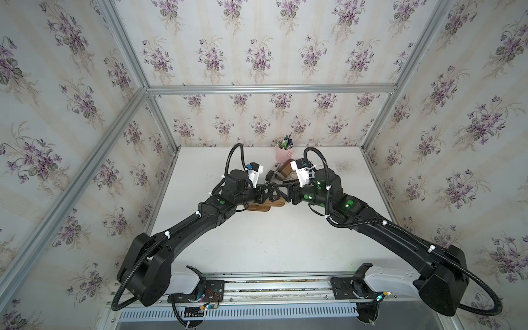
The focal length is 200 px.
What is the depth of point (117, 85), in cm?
78.8
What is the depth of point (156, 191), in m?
1.06
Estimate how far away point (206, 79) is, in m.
0.94
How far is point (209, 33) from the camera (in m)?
0.81
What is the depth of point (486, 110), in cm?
61.6
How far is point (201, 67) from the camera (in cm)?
89.6
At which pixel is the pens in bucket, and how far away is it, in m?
(287, 143), 1.069 m
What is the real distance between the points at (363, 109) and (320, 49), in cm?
41.4
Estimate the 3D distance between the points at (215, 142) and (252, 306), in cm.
85.7
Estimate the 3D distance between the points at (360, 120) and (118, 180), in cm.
120.4
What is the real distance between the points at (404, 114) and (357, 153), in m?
0.32
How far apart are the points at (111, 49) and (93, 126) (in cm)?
30.9
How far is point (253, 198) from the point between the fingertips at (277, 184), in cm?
9.9
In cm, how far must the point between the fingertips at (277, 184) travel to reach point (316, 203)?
16.6
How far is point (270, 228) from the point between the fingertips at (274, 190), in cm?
21.7
